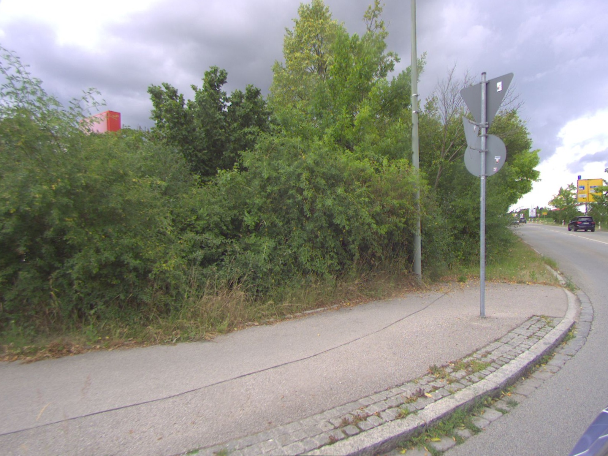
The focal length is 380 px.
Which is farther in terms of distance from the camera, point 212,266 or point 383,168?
point 383,168

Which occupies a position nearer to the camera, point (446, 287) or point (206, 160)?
point (446, 287)

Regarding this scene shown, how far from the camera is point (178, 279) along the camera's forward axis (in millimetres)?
4808

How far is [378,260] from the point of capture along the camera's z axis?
7.46 metres

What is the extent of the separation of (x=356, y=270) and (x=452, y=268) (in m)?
3.74

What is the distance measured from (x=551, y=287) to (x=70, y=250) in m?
8.62

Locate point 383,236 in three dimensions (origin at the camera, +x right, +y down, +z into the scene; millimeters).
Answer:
(1483, 143, 6961)

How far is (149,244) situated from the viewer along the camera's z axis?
5125 mm

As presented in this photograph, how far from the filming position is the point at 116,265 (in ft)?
15.4

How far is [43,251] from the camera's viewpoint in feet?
14.5

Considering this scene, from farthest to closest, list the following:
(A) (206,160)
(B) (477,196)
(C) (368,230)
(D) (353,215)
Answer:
1. (B) (477,196)
2. (A) (206,160)
3. (C) (368,230)
4. (D) (353,215)

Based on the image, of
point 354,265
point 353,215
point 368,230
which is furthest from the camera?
point 354,265

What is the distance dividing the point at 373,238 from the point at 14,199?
16.3ft

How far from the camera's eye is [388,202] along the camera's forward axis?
274 inches

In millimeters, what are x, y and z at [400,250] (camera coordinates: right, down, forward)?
(2151, 485, 8320)

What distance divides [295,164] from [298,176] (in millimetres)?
211

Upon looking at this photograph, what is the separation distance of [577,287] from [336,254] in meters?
5.51

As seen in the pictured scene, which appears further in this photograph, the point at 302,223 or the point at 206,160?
the point at 206,160

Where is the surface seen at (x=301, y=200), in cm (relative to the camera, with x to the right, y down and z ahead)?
(-4, -43, 622)

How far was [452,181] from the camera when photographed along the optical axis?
11683mm

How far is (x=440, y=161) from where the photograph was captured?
463 inches

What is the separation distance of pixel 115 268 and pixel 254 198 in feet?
7.65

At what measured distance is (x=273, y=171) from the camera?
6475mm
